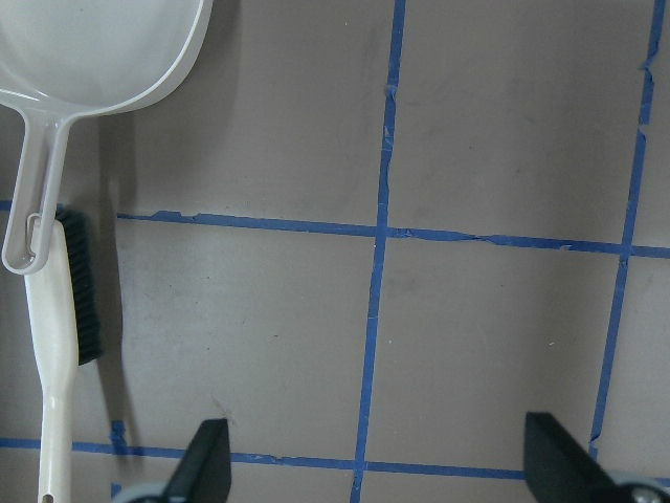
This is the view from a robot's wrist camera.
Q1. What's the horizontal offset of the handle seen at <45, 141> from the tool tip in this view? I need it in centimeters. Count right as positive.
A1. -24.2

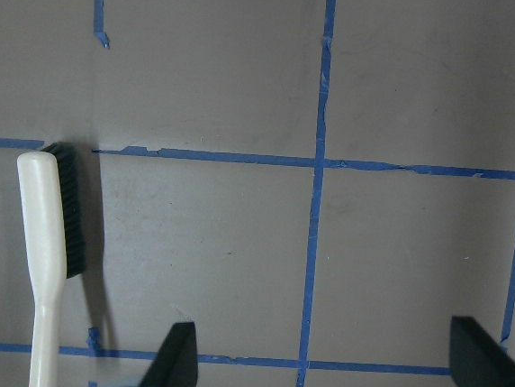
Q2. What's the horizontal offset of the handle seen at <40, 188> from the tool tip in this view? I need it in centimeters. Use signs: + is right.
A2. -25.4

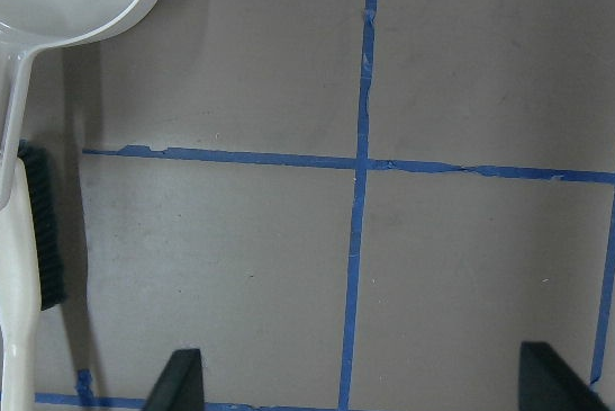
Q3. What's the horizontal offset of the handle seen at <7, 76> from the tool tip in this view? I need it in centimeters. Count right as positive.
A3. -24.7

